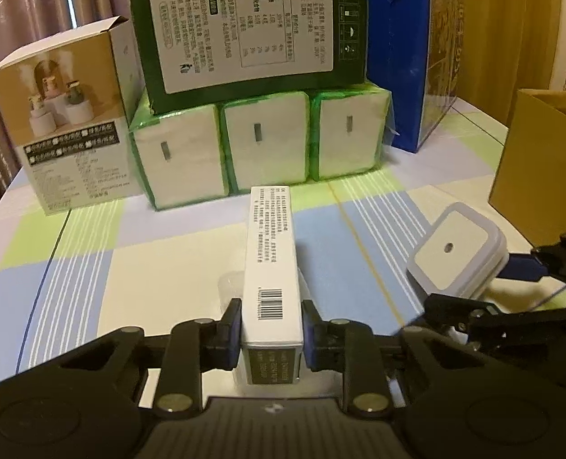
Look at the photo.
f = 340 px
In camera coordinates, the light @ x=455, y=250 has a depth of 19.7 centimeters.
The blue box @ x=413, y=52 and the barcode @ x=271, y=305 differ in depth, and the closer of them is the barcode.
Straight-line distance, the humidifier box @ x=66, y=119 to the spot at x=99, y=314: 18.8 centimeters.
